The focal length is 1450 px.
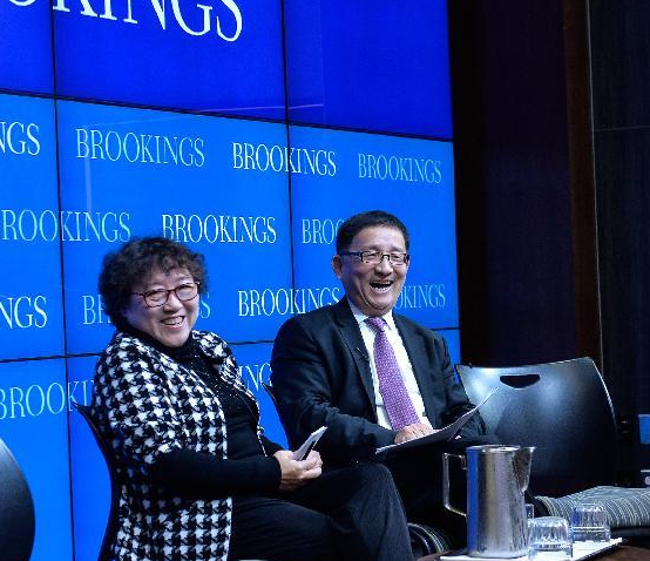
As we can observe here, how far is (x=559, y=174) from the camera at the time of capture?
6.07 m

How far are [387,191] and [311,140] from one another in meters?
0.52

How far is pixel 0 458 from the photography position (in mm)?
2995

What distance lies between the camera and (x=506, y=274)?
245 inches

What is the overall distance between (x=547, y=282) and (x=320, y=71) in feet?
4.66

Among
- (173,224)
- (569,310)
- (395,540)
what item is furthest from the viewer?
(569,310)

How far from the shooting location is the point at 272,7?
17.2 ft

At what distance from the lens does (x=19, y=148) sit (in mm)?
4243

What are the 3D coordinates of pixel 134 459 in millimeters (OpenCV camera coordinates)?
(-435, 408, 3294)

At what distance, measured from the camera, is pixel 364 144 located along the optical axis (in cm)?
567

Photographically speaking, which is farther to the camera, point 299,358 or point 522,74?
point 522,74

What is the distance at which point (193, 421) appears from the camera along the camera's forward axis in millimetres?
3424

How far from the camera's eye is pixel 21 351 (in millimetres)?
4197

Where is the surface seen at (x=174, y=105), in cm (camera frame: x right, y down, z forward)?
(-50, -58, 480)

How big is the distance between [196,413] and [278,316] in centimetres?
177

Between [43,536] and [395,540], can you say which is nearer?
[395,540]

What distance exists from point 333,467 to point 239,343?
1.11m

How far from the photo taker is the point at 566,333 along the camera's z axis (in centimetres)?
609

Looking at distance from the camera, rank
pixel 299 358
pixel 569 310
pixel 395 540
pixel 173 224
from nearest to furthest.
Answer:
pixel 395 540 → pixel 299 358 → pixel 173 224 → pixel 569 310

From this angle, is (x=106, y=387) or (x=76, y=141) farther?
(x=76, y=141)

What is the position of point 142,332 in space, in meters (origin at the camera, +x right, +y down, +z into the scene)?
(-0.45, 0.13, 3.54)

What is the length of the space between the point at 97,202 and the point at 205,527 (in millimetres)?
1488

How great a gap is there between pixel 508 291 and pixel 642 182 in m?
0.72
